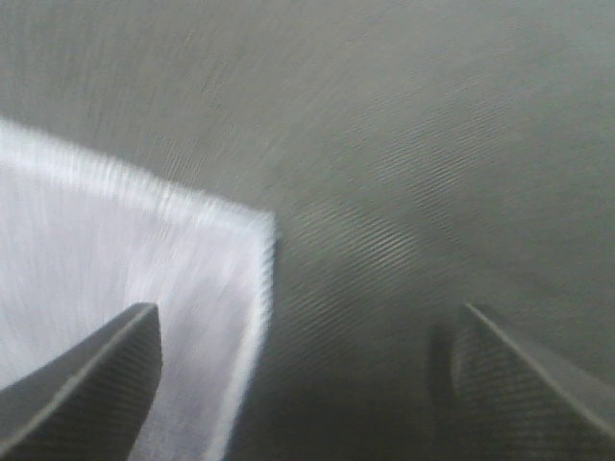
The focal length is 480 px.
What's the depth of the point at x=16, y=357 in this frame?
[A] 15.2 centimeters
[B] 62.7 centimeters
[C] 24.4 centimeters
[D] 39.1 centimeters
A
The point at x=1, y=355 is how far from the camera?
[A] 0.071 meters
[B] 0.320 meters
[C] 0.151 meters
C
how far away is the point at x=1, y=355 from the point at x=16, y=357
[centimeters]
0.4 centimeters
